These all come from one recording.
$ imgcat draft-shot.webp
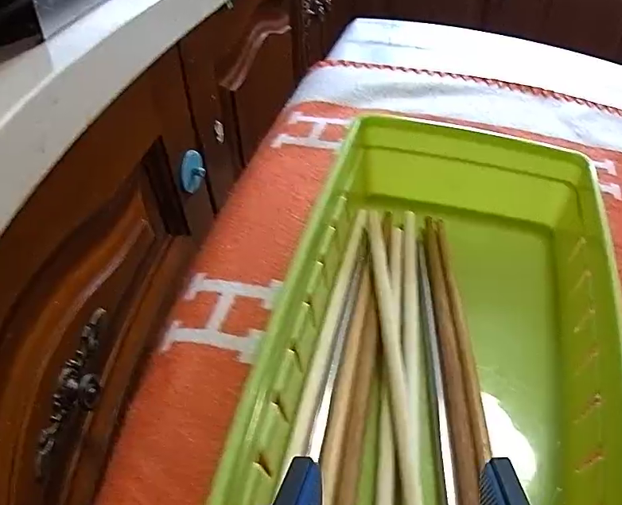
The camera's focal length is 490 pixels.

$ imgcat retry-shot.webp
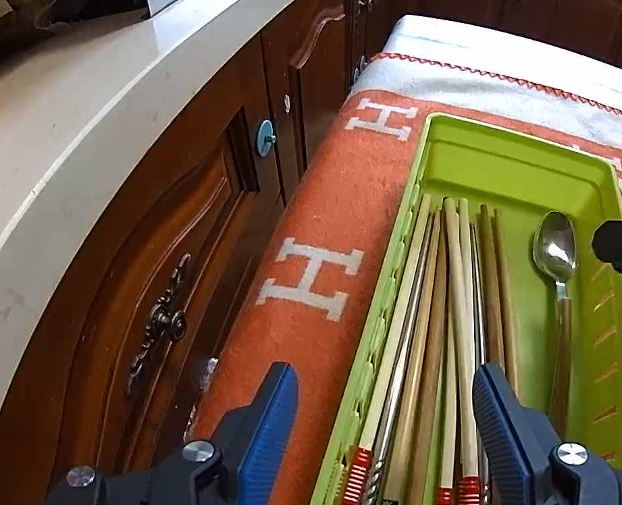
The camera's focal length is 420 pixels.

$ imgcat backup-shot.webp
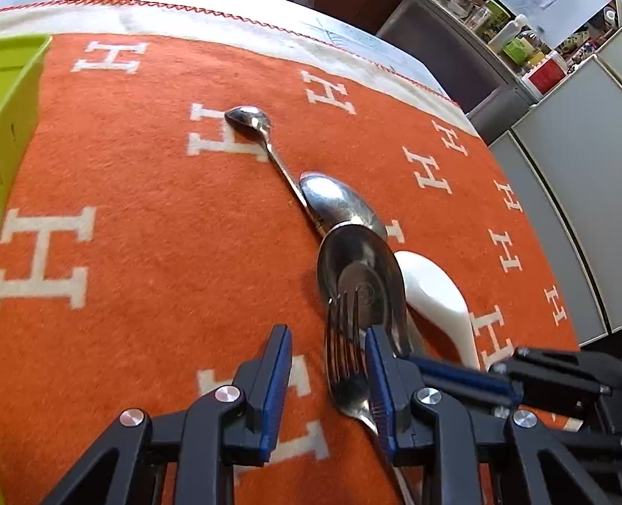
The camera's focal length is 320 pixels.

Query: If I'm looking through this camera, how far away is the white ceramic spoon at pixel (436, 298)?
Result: ~16.3 cm
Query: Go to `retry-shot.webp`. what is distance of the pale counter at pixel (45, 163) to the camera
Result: ~14.4 cm
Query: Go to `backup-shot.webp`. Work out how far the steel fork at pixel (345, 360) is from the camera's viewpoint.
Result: ~13.3 cm
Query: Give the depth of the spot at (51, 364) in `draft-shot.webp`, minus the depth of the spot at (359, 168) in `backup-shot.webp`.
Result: 3.7 cm
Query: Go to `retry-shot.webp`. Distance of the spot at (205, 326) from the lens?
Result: ~35.0 cm
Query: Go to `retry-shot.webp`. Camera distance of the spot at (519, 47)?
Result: ~39.9 cm
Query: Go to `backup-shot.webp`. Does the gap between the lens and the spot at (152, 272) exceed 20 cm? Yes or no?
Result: No
